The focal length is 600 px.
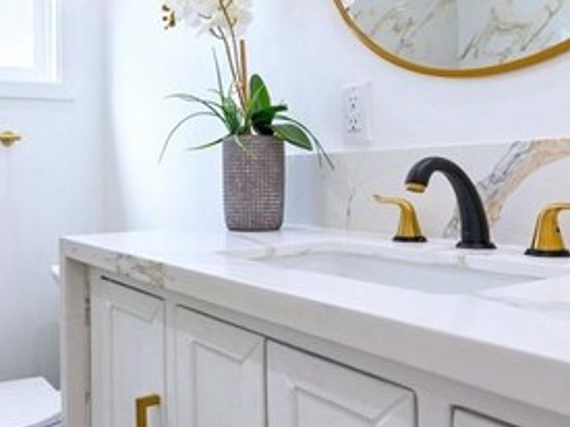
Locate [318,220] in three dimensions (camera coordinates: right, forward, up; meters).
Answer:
(0.06, 1.27, -0.01)

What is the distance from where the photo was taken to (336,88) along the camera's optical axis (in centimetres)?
124

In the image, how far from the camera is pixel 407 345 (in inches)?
19.3

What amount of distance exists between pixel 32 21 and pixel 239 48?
110 centimetres

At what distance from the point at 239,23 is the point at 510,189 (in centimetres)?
60

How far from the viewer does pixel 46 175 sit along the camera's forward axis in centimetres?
192

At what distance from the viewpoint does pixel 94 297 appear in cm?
104

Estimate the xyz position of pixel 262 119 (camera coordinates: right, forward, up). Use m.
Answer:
(-0.05, 1.20, 0.19)

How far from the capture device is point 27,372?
6.17 ft

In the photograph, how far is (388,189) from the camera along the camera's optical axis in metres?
1.14

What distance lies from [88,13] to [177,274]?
5.10 feet

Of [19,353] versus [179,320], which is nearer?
[179,320]

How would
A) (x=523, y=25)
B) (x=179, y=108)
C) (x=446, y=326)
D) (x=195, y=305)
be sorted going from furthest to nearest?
(x=179, y=108) → (x=523, y=25) → (x=195, y=305) → (x=446, y=326)

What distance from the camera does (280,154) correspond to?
3.95 ft

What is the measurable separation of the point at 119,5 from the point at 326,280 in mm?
1592

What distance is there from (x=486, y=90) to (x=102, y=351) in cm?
76

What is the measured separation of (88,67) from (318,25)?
106 centimetres

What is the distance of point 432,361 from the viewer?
1.56ft

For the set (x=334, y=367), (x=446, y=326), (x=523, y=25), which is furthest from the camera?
(x=523, y=25)

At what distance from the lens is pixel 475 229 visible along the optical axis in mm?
959

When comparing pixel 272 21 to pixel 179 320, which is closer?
pixel 179 320

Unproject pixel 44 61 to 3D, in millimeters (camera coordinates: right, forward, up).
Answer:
(-843, 1972, 538)

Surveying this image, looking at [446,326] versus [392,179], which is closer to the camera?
[446,326]
